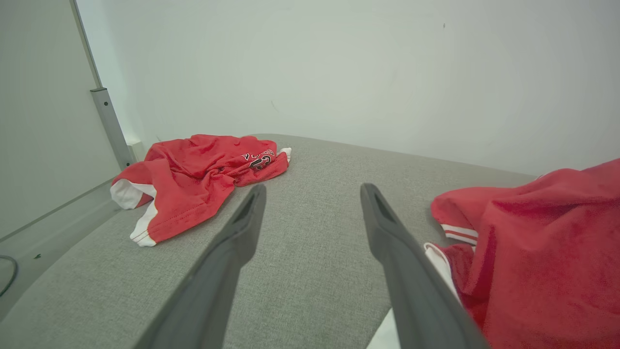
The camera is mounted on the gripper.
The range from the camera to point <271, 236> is 26 centimetres.
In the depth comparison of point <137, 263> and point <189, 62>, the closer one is point <137, 263>.
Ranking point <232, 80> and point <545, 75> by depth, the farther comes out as point <232, 80>.
